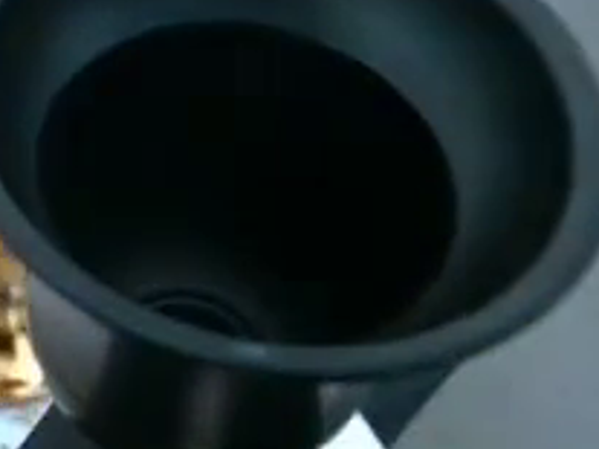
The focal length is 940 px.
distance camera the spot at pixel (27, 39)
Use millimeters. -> 70 mm
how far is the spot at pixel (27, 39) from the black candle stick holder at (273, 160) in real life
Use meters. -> 0.028 m
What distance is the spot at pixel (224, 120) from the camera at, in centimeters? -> 8.9 cm
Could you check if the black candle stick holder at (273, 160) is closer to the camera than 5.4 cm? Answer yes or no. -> no
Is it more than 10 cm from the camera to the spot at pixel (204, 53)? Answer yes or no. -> no
